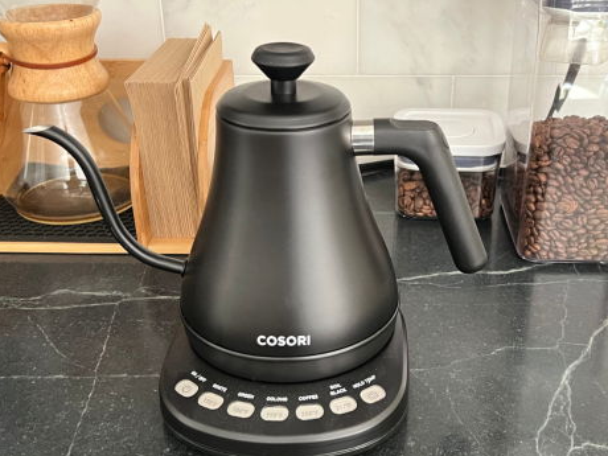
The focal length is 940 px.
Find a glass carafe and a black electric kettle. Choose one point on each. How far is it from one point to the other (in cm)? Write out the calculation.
Glass carafe: pixel (50, 77), depth ~ 73.5 cm
Black electric kettle: pixel (296, 229), depth ~ 53.7 cm
Offset in the image plane ~ 23.2 cm
Depth offset = 73.5 - 53.7 = 19.8 cm
Straight-line distance = sqrt(offset in the image plane**2 + depth offset**2) = sqrt(23.2**2 + 19.8**2) = 30.5 cm
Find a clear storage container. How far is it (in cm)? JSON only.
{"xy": [580, 95], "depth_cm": 74.6}
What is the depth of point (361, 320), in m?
0.56
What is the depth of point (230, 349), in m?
0.56
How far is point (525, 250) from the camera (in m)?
0.76
